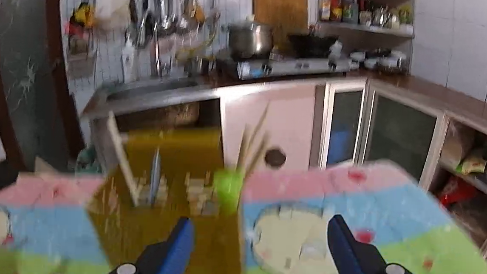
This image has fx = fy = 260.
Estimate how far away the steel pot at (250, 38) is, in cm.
134.0
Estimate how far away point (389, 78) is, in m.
1.490
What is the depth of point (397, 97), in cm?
128.4
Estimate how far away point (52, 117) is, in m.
1.263
